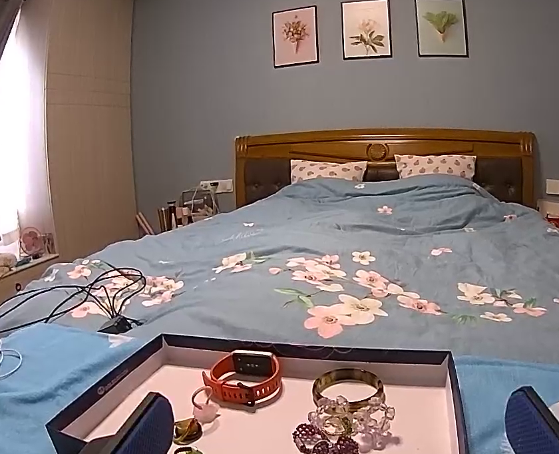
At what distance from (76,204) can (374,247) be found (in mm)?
2160

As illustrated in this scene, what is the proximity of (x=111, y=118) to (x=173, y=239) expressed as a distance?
1.76 meters

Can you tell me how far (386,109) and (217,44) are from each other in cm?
124.7

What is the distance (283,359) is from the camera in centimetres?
37.5

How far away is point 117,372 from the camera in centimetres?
34.6

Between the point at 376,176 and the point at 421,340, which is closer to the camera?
the point at 421,340

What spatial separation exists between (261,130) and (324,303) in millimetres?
2081

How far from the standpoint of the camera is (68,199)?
244.2 centimetres

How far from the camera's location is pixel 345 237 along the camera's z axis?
1176mm

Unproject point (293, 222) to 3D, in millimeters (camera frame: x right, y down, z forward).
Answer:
(53, -19, 1533)

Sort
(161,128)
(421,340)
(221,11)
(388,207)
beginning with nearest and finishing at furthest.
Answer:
(421,340)
(388,207)
(221,11)
(161,128)

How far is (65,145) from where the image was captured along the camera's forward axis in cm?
238.8

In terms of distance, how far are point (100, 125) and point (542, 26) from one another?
2935 mm

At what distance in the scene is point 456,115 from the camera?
2144 mm

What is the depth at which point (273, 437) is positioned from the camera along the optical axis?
28.1cm

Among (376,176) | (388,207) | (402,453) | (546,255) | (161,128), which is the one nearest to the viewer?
(402,453)

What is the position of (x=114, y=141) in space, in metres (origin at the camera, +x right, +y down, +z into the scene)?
(-1.227, -0.654, 2.825)

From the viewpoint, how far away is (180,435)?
0.28m

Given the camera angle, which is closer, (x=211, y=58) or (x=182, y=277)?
(x=182, y=277)

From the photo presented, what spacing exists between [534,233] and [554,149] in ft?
3.49

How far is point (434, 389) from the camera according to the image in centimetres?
32.1

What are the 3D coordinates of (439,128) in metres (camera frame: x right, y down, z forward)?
(0.882, -0.577, 2.147)

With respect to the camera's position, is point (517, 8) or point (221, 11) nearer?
point (517, 8)
